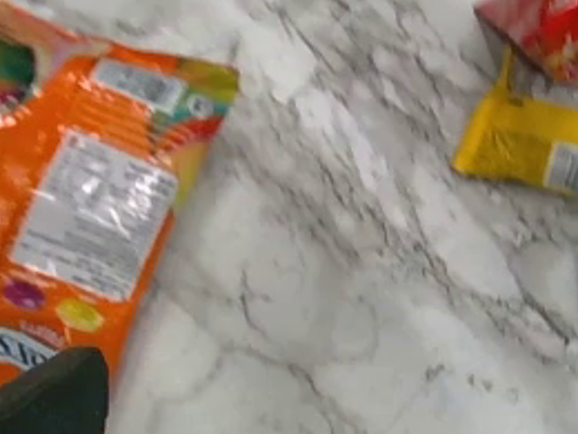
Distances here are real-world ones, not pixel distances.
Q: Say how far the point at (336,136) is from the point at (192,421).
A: ~5.7 inches
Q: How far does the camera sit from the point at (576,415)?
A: ~14.5 inches
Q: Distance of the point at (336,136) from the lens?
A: ~16.3 inches
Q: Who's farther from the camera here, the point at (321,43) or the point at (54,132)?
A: the point at (321,43)
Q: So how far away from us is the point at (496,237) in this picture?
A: ~15.6 inches
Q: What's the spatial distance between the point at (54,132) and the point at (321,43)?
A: ~5.3 inches
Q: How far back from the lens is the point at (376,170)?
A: ~16.1 inches
